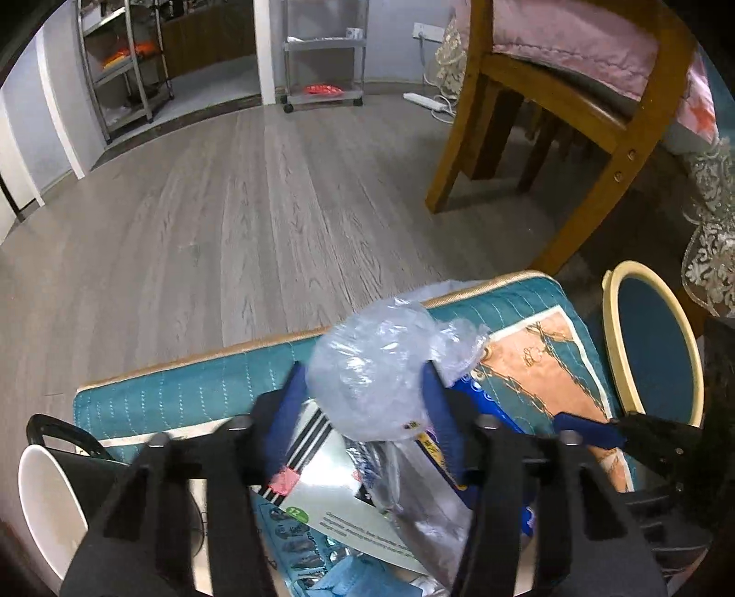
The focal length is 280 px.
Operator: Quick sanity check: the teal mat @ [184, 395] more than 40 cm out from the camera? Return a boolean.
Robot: False
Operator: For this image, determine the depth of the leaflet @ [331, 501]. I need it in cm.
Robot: Close to 13.0 cm.
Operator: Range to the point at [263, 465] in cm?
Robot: It's 6.6 cm away.
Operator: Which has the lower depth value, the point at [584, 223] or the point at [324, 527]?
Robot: The closer one is the point at [324, 527].
